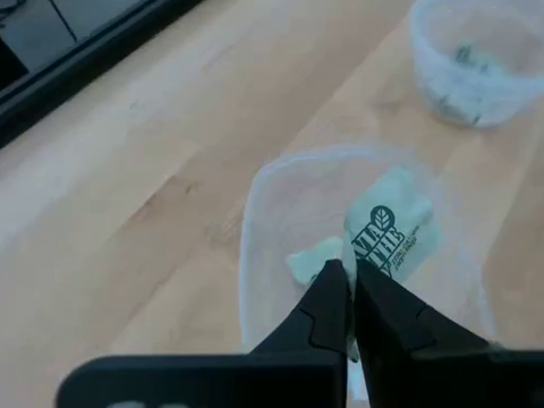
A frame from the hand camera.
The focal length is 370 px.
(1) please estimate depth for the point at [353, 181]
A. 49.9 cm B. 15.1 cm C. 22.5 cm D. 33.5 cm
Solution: C. 22.5 cm
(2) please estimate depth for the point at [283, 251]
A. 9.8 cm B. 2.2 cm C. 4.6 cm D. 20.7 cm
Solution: D. 20.7 cm
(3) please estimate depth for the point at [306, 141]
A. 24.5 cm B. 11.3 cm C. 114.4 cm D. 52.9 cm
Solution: A. 24.5 cm
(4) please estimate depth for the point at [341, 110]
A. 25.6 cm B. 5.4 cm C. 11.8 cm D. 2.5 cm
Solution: A. 25.6 cm
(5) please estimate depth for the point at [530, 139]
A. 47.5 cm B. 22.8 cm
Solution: B. 22.8 cm
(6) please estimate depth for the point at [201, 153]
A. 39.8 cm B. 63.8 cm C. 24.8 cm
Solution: C. 24.8 cm
